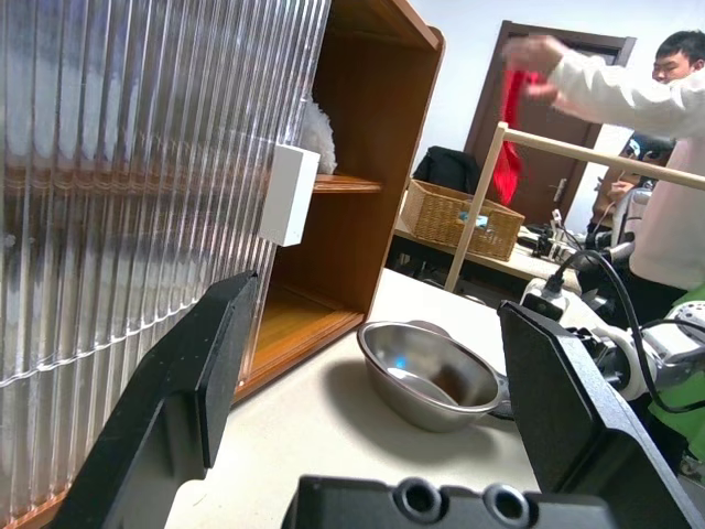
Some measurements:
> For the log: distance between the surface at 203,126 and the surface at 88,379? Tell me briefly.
approx 132 mm
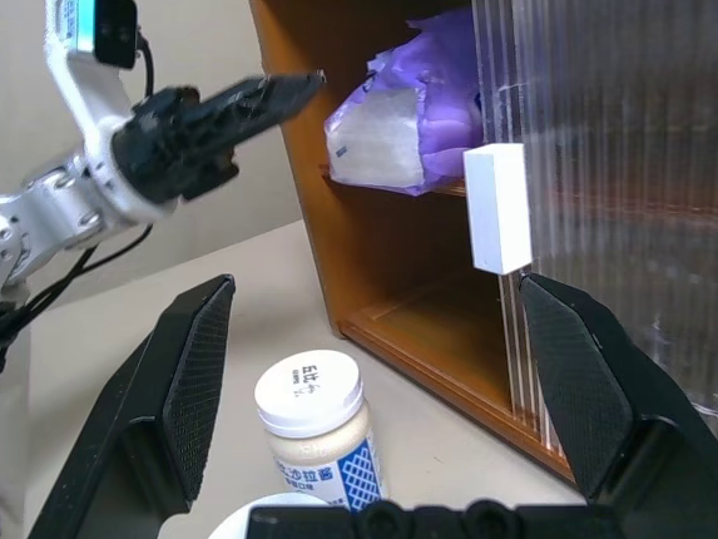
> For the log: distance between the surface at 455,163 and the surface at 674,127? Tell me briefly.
approx 117 mm
